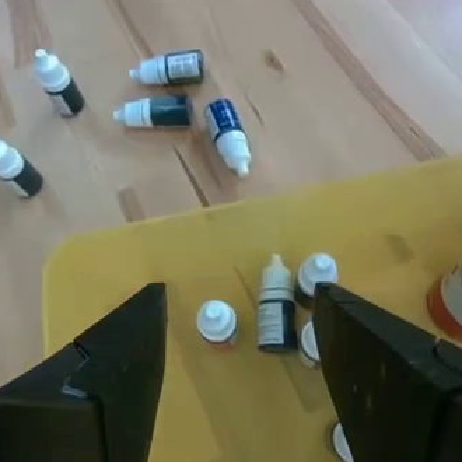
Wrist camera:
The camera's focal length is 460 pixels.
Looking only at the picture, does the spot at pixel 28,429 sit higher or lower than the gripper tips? lower
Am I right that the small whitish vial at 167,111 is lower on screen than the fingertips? no
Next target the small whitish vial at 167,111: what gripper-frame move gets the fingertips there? left by 1.3 inches, up by 1.0 inches and forward by 7.3 inches
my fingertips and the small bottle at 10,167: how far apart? 7.7 inches
